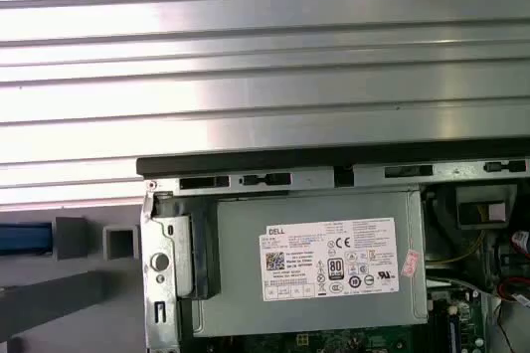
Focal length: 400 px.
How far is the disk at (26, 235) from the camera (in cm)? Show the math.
Actual span ≈ 2.5 cm
Opposite edges: (26, 223), (27, 254)
Span in the image = sqrt((27 - 26)^2 + (254 - 223)^2) = 31 px
Depth = focal length * actual span / span in the image = 400 * 2.5 / 31 = 32.3 cm
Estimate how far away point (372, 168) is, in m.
0.22
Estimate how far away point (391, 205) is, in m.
0.22
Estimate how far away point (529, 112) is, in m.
0.39
